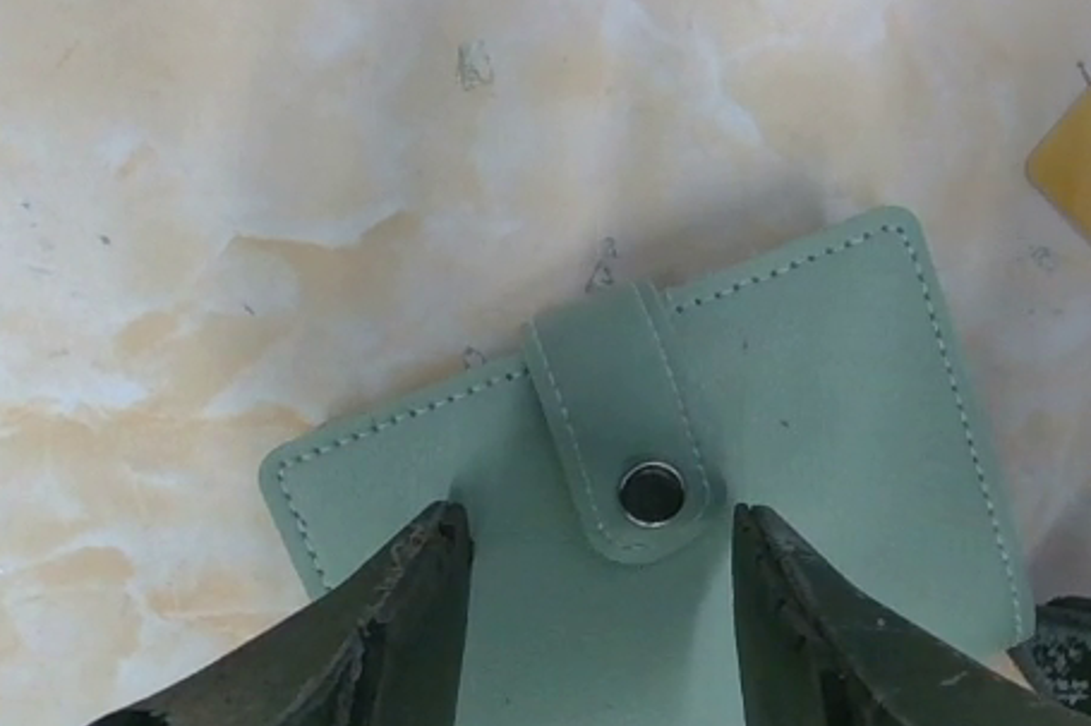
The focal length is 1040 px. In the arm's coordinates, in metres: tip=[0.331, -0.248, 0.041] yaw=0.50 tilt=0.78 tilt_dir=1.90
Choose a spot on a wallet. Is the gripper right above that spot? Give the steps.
Wallet: at (758, 386)
Where the gripper would land: (589, 520)
Offset right in the picture ≈ 0.026 m
Offset up in the picture ≈ 0.020 m
Picture right, in the arm's axes = (cos(yaw), sin(yaw)) = (cos(0.50), sin(0.50)) = (0.878, 0.479)
Picture up, in the arm's axes = (-sin(yaw), cos(yaw)) = (-0.479, 0.878)
Move = offset right * picture right + offset up * picture up = 0.026 * (0.878, 0.479) + 0.020 * (-0.479, 0.878) = (0.013, 0.030) m
Target = tip + move = (0.331, -0.248) + (0.013, 0.030) = (0.344, -0.218) m
Length of the move = sqrt(0.013^2 + 0.030^2) = 0.033 m
Lined up (within 0.02 m)? 0.033 >= 0.02, so no
